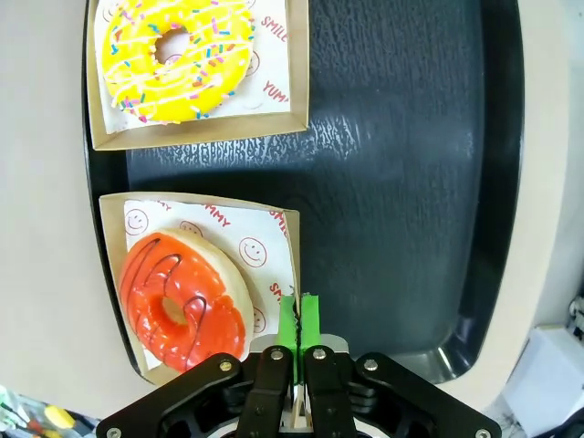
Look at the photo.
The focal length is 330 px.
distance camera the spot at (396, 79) Approximately 192 mm
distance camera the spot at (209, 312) Approximately 150 mm
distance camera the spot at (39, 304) Approximately 243 mm
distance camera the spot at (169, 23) Approximately 149 mm
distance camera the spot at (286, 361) Approximately 98 mm
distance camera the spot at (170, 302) Approximately 162 mm
